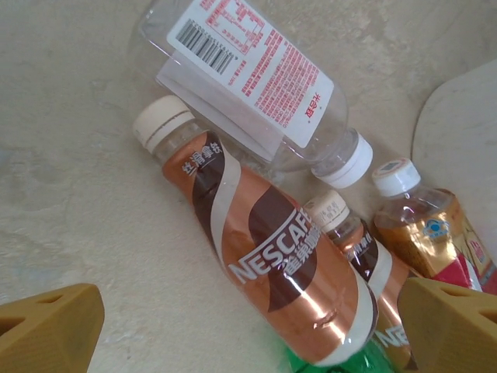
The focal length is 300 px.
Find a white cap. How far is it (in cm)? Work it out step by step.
Pixel: (168, 113)
Endpoints: (138, 139), (183, 102)
Size in pixels = √((183 - 138)² + (139 - 102)²) = 58 px
Physical size ≈ 3.0 cm
Depth = focal length × physical size / size in pixels = 300 × 3.0 / 58 = 15.5 cm
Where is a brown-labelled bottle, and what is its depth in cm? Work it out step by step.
Pixel: (269, 248)
Endpoints: (148, 107), (358, 349)
Size in pixels = √((358 - 148)² + (349 - 107)²) = 320 px
Physical size ≈ 16.1 cm
Depth = focal length × physical size / size in pixels = 300 × 16.1 / 320 = 15.1 cm
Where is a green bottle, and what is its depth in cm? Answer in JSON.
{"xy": [370, 360], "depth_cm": 17.3}
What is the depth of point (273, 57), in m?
0.17
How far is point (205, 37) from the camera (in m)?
0.15
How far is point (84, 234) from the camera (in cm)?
16.0
